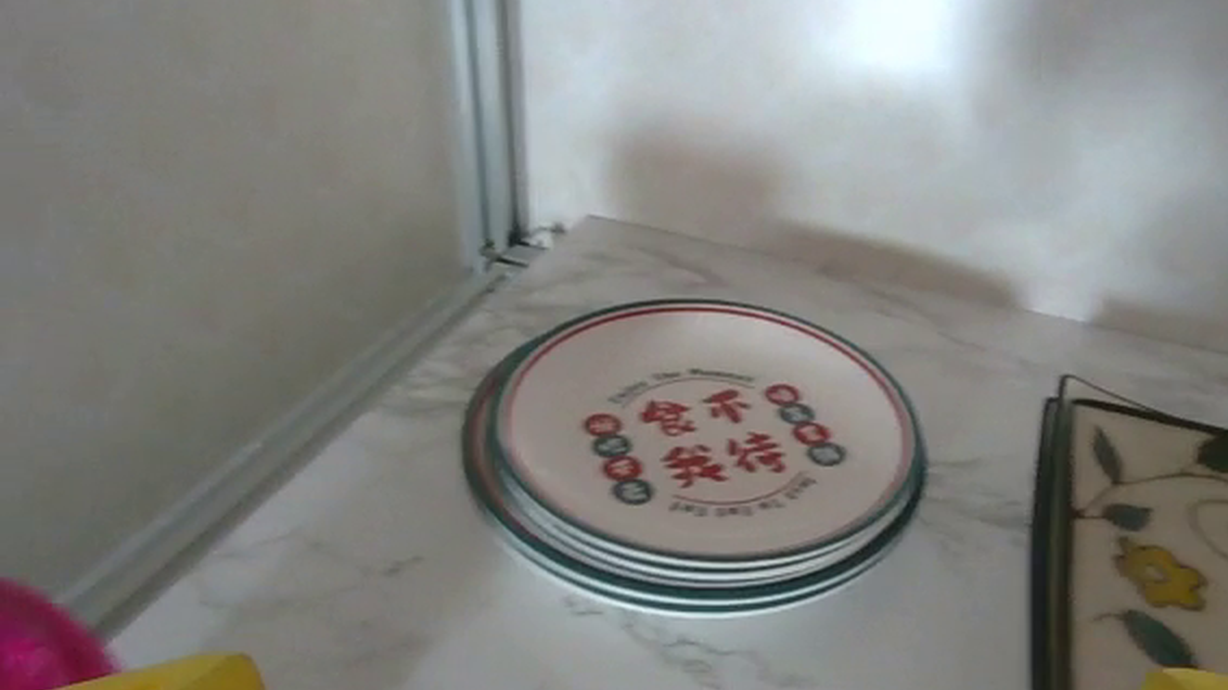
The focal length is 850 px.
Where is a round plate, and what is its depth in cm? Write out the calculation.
Pixel: (691, 430)
Edges: (496, 420), (918, 442)
Span in pixels = √((918 − 496)² + (442 − 420)²) = 423 px
Physical span ≈ 17.7 cm
Distance = focal length × physical span ÷ span in pixels = 850 × 17.7 ÷ 423 = 35.6 cm
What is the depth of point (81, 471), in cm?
35.3
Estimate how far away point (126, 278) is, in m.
0.352
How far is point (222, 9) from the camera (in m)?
0.363
